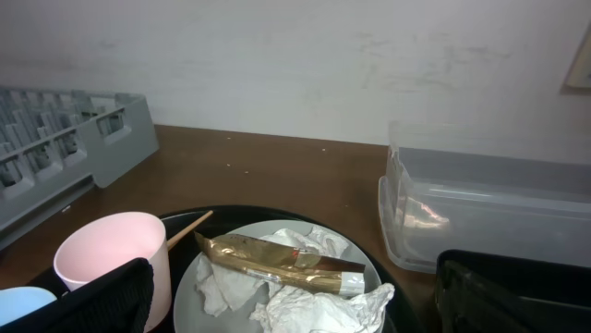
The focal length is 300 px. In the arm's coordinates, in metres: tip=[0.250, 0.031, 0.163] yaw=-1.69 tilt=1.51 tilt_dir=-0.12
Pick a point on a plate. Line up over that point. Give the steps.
Plate: pixel (233, 318)
Going straight down, the gripper lands: below the image
Offset right in the image ≈ -0.052 m
Offset up in the image ≈ 0.103 m
Image right, in the arm's axes = (cos(yaw), sin(yaw)) = (cos(-1.69), sin(-1.69)) = (-0.119, -0.993)
Image up, in the arm's axes = (-sin(yaw), cos(yaw)) = (0.993, -0.119)
Move = offset right × image right + offset up × image up = -0.052 × (-0.119, -0.993) + 0.103 × (0.993, -0.119) = (0.108, 0.039) m
New position = tip + move = (0.250, 0.031) + (0.108, 0.039) = (0.358, 0.070) m
Length of the move = √(0.108² + 0.039²) = 0.115 m
Lined up before moving (within 0.02 m)? 0.115 ≥ 0.02, so no
